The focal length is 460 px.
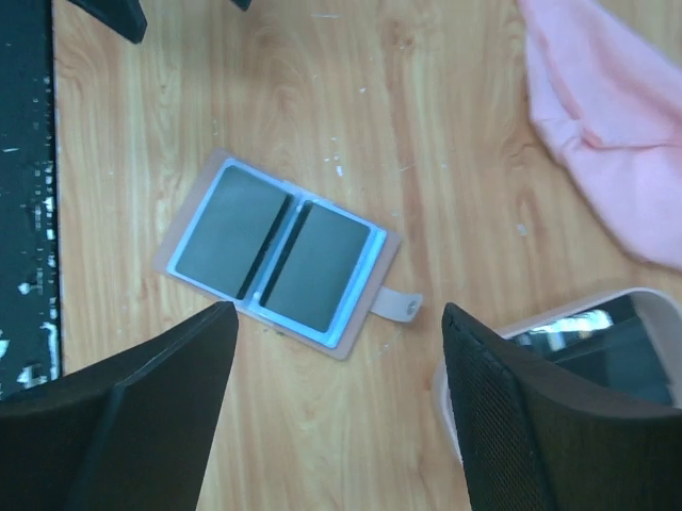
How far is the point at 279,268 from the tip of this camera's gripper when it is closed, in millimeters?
192

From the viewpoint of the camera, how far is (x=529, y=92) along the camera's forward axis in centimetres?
37.3

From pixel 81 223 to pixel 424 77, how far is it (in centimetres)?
29.0

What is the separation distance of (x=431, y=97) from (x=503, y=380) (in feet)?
1.069

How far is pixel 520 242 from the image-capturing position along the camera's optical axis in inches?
14.24

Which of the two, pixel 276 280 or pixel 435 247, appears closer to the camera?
pixel 276 280

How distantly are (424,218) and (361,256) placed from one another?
2.40 inches

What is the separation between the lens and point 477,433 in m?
0.106

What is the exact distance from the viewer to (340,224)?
13.48 inches

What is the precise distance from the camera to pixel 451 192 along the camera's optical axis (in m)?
0.363

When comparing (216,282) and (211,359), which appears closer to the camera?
(211,359)

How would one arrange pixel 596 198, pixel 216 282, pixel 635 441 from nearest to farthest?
pixel 635 441, pixel 216 282, pixel 596 198

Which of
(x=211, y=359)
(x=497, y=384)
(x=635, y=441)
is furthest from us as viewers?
(x=211, y=359)

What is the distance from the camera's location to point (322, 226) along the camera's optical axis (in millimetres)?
342

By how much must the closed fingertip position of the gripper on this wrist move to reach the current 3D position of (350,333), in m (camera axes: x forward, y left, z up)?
(0.191, -0.009, -0.039)

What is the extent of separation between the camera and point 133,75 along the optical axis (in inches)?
14.15

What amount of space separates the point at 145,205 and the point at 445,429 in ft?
0.922

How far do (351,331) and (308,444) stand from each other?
3.43 inches

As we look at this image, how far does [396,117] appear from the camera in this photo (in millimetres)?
368

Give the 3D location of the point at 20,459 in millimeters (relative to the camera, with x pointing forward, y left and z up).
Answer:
(57, 39, -25)

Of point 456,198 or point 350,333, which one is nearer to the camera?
point 350,333

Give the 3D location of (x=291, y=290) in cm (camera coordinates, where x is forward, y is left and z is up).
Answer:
(33.4, 3.6, -2.5)

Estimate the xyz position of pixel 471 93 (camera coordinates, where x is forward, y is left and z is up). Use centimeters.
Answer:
(37.5, -10.8, 13.4)

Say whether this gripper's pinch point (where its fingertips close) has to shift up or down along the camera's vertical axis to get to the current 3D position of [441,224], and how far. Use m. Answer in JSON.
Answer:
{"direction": "up", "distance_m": 0.043}

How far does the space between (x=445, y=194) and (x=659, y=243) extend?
0.556ft

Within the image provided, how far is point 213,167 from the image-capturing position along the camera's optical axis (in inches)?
13.78

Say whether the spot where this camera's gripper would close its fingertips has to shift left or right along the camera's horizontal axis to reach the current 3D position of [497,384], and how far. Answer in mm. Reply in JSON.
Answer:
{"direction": "right", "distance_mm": 34}
